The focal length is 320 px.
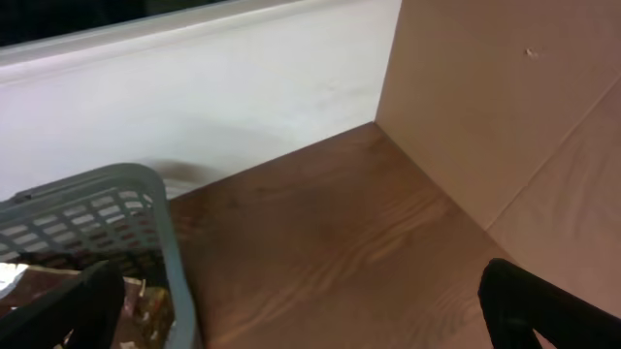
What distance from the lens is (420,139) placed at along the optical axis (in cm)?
76.8

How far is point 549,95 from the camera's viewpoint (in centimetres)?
47.4

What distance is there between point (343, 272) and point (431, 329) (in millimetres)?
183

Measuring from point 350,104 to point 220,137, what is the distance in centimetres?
34.5

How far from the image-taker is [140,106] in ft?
1.86

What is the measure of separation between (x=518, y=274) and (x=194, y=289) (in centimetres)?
63.0

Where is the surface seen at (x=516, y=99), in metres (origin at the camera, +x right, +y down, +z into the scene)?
(0.349, -0.123, 0.521)

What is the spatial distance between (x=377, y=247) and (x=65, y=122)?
62.4 centimetres

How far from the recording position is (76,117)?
0.53m

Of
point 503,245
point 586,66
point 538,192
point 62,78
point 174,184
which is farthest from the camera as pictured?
point 174,184

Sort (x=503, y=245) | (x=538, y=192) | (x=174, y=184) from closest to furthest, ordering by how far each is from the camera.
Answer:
(x=538, y=192) < (x=503, y=245) < (x=174, y=184)

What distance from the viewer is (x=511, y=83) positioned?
0.52m

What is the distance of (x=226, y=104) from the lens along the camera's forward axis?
649mm

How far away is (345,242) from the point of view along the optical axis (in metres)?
0.67

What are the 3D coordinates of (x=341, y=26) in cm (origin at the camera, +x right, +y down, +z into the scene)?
(6.9, -30.1, 64.4)

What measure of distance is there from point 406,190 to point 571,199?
0.32 m

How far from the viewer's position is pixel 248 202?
74.1cm

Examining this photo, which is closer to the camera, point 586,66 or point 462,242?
point 586,66

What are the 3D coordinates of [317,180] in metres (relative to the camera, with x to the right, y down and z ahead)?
(0.025, 0.019, 0.782)

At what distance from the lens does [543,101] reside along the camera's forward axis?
0.48 meters

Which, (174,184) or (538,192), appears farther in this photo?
(174,184)

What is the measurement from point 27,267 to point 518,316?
0.54 metres

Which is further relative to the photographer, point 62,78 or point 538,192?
point 538,192
